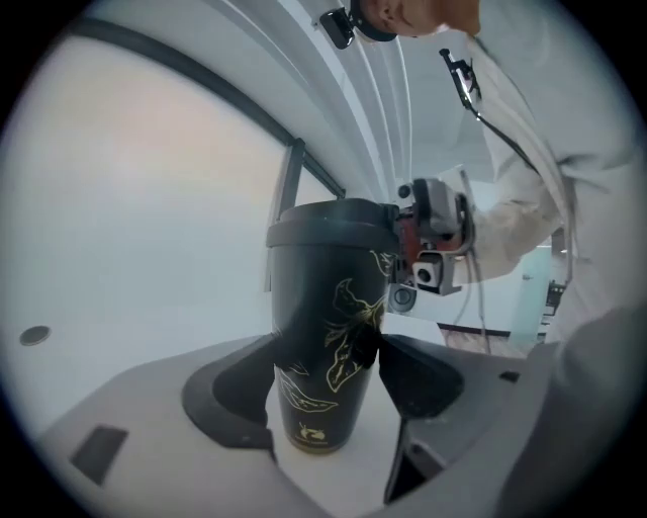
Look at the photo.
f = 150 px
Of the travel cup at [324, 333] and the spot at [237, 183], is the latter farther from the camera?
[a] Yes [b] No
a

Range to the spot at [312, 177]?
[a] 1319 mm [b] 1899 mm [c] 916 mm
a

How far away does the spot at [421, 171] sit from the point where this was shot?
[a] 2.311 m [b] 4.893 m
a

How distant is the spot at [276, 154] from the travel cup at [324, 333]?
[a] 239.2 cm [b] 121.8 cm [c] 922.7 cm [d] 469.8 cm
b

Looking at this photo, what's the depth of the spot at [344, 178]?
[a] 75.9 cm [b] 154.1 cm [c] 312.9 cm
b

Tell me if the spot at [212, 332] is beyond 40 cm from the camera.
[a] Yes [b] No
a

